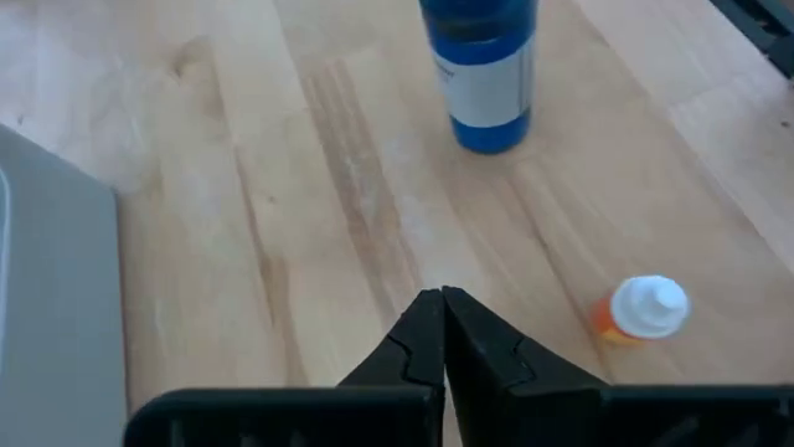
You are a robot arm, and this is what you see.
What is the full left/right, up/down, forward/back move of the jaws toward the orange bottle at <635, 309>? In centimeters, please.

Right by 5.3 cm / down by 0.2 cm / back by 0.3 cm.

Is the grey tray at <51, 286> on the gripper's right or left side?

Left.

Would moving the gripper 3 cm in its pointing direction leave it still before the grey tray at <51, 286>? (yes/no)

Yes.

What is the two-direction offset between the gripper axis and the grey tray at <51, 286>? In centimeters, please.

Left by 15.7 cm / down by 2.5 cm.

